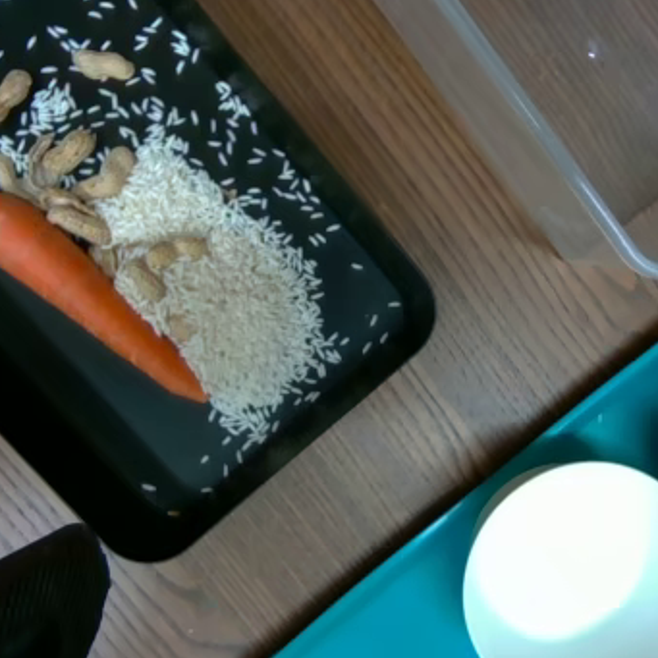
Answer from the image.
### If the black tray near (x=118, y=442) were shoved to the right across the picture, would it head toward the edge or the middle?
the middle

### If this photo were rotated 90 degrees counterclockwise, would the black tray near (x=118, y=442) end up nearer the bottom or top?
bottom

